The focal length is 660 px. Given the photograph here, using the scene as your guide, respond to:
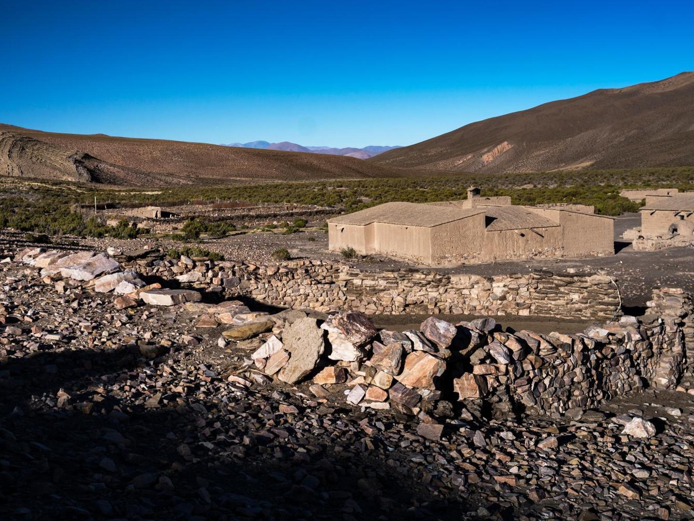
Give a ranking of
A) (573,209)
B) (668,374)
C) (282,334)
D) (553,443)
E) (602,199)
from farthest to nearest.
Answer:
1. (602,199)
2. (573,209)
3. (668,374)
4. (282,334)
5. (553,443)

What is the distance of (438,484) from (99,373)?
3.77m

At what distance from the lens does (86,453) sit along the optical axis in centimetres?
480

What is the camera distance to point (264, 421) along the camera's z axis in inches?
235

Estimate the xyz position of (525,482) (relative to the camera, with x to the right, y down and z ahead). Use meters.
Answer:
(1.46, 1.82, 5.44)

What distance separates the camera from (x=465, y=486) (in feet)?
17.2

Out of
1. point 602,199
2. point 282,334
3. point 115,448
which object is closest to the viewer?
point 115,448

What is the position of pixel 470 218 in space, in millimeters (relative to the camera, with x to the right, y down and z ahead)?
(4136, -1406, 22278)

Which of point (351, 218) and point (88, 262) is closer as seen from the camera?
point (88, 262)

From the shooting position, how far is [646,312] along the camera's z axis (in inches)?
393

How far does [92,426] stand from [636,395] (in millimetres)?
6569

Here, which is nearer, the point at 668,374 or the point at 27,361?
the point at 27,361

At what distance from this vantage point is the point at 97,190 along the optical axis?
6529 cm

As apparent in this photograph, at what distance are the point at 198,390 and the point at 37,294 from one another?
4156mm

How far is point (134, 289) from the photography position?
972 cm

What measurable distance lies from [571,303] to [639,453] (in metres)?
5.69

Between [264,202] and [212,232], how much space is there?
20.7m

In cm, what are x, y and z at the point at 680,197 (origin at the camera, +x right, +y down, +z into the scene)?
(1397, -265, 2792)

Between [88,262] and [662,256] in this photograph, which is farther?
[662,256]

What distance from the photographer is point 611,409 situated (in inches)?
312

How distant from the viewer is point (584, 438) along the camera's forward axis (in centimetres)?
661

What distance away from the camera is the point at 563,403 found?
7.57 metres

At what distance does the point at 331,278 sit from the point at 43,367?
642cm
